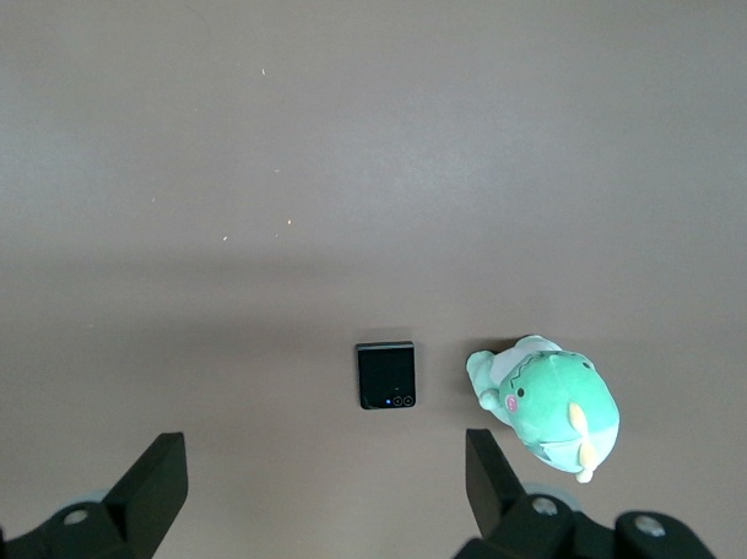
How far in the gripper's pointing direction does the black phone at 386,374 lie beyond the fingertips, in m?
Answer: approx. 0.414 m
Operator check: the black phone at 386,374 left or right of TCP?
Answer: right
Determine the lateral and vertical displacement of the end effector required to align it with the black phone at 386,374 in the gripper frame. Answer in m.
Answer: right 0.052 m and down 0.123 m
